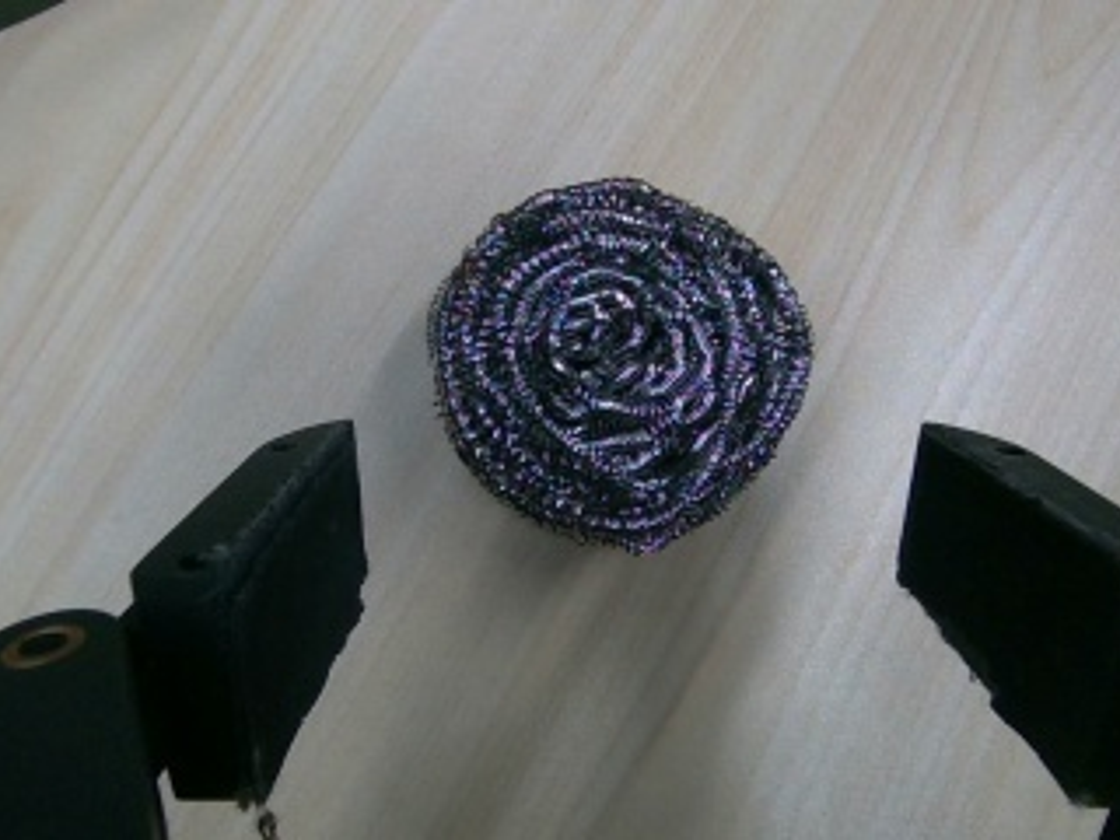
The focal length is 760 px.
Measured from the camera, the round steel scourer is one hundred seven millimetres away.
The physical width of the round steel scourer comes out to fifty-five millimetres.
